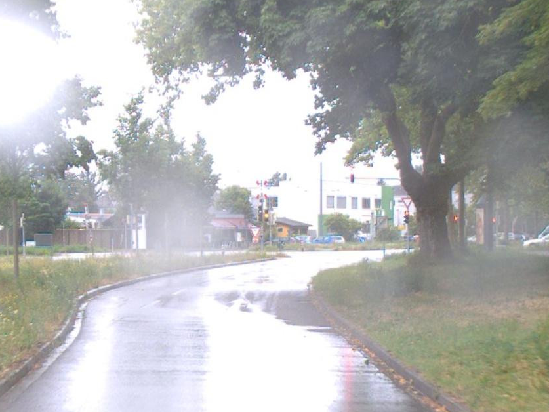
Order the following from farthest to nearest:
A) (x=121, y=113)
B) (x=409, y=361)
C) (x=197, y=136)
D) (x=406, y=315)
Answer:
(x=197, y=136) → (x=121, y=113) → (x=406, y=315) → (x=409, y=361)

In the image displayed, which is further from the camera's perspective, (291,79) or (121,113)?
(121,113)

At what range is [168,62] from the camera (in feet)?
94.2

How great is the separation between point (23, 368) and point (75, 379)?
24.1 inches

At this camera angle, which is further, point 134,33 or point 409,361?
point 134,33

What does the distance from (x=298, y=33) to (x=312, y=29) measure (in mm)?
273

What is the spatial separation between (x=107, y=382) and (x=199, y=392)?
3.59 ft

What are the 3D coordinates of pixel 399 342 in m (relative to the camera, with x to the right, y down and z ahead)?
(1.68, 1.76, 14.48)

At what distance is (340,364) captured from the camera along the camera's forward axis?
13145 mm

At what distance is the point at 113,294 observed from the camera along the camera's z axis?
91.8 ft

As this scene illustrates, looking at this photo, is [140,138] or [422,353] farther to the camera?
[140,138]

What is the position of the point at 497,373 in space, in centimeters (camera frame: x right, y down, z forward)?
(223, 161, 1089)

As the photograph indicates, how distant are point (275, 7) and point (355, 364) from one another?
903 cm

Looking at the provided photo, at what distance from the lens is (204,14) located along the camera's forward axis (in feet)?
69.7

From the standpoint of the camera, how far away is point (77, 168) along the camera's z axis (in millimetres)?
23517

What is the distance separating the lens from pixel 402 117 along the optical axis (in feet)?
122

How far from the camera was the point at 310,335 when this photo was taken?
17336 millimetres

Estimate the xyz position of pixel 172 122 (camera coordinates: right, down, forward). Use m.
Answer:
(-4.80, -3.74, 49.61)

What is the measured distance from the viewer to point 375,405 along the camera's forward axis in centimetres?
1002

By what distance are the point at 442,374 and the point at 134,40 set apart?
65.0 ft

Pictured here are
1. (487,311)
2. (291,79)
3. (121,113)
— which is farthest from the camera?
(121,113)

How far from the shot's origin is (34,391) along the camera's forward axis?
1028cm

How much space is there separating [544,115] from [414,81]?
2.52 m
